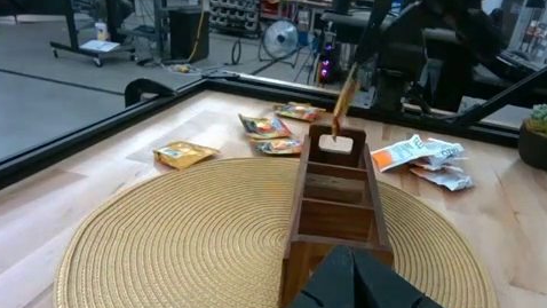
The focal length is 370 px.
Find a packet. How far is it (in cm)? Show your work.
Pixel: (263, 128)
Edges: (244, 126), (290, 130)
Apparent size = √((290 − 244)² + (130 − 126)²) = 46 px
Actual size ≈ 7.2 cm
Distance = focal length × actual size / apparent size = 370 × 7.2 / 46 = 57.9 cm
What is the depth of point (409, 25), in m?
0.334
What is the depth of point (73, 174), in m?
0.404
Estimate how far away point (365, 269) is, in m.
0.088
